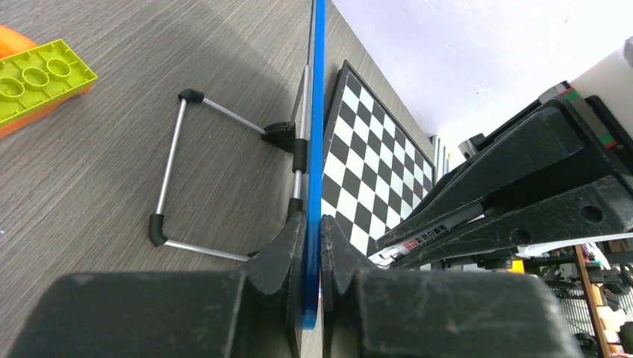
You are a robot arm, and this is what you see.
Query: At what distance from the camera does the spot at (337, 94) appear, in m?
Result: 0.485 m
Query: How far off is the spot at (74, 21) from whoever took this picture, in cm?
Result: 25.9 cm
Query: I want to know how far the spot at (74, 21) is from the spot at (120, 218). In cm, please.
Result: 16.6 cm
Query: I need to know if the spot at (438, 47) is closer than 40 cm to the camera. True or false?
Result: False
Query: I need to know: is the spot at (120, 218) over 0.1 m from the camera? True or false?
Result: True
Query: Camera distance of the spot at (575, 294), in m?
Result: 3.103 m
